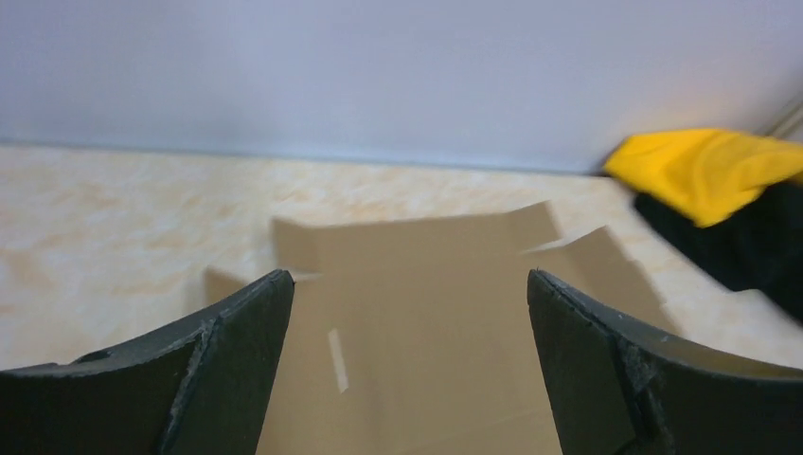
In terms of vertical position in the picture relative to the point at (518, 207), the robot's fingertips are further down.
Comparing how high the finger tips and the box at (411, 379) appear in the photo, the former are higher.
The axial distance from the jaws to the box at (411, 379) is 5.7 centimeters.
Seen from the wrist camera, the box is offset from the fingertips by 0.3 centimeters to the right.
